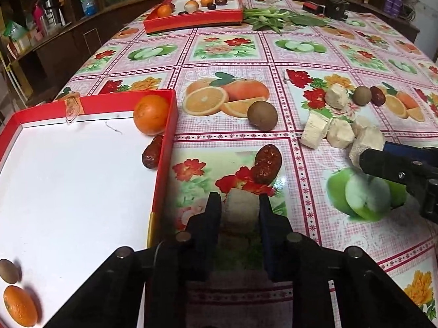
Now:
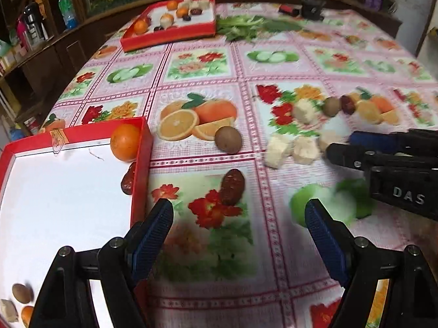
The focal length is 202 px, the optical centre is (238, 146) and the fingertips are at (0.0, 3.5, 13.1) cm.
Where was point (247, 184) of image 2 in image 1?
[282, 163]
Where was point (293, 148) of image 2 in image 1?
[329, 130]
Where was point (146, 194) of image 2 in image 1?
[168, 168]
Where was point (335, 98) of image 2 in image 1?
[366, 87]
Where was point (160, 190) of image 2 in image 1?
[184, 164]
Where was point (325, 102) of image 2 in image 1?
[355, 91]
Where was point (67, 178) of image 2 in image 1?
[79, 151]
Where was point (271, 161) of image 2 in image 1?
[310, 139]
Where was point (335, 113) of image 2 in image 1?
[365, 103]
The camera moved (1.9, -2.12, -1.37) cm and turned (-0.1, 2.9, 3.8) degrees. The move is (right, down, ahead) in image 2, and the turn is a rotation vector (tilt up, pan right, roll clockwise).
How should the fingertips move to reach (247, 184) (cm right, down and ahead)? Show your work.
In image 1: (282, 163)
Lens distortion: small
With the camera's turn undone = (282, 163) rotated by (0.1, -2.9, -3.8) degrees = (272, 160)
Shift in x = 272 - 247 = 25 px
Pixels from centre = 272 - 238 = 34 px
Depth = (focal length * move right - pixels from centre * move ahead) / shift = (202 * 1.9 - 34 * (-1.37)) / 25 = (383.8 - (-46.58)) / 25 = 430.38 / 25 = 17.2 cm
Right of the camera = (x - centre x) * depth / focal length = (247 - 238) * 17.2 / 202 = 0.8 cm
Down from the camera = (y - centre y) * depth / focal length = (184 - 146) * 17.2 / 202 = 3.2 cm
Offset = (right, down, depth) - fingertips = (0.8, 3.2, 17.2) - (0.0, 3.5, 13.1) = (0.8, -0.3, 4.1) cm
Would closing now pinch that exact spot? no
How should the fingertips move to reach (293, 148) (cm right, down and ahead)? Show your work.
In image 1: (329, 130)
Lens distortion: small
With the camera's turn undone = (329, 130) rotated by (0.1, -2.9, -3.8) degrees = (316, 124)
Shift in y = 124 - 148 = -24 px
Pixels from centre = 124 - 146 = -22 px
Depth = (focal length * move down - pixels from centre * move ahead) / shift = (202 * (-2.12) - (-22) * (-1.37)) / (-24) = (-428.24 - 30.14) / (-24) = -458.38 / (-24) = 19.1 cm
Right of the camera = (x - centre x) * depth / focal length = (293 - 238) * 19.1 / 202 = 5.2 cm
Down from the camera = (y - centre y) * depth / focal length = (148 - 146) * 19.1 / 202 = 0.2 cm
Offset = (right, down, depth) - fingertips = (5.2, 0.2, 19.1) - (0.0, 3.5, 13.1) = (5.2, -3.3, 6.0) cm
Would closing now pinch that exact spot? no
